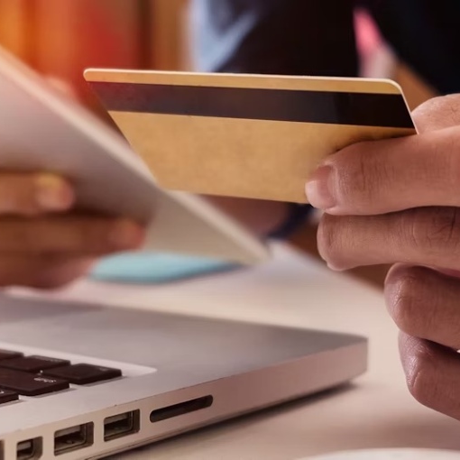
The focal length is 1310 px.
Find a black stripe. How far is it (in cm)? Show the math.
Position in the image: (256, 104)
Edges: (94, 90), (408, 112)
Apparent size = √((408 − 94)² + (112 − 90)²) = 315 px
Physical size ≈ 7.9 cm
Distance from the camera = focal length × physical size / apparent size = 1310 × 7.9 / 315 = 32.9 cm
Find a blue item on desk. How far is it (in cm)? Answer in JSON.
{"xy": [124, 266], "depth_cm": 73.7}
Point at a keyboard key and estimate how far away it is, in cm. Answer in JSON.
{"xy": [4, 379], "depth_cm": 34.7}
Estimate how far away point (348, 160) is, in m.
0.328
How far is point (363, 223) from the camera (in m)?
0.343
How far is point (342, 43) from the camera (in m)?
0.754
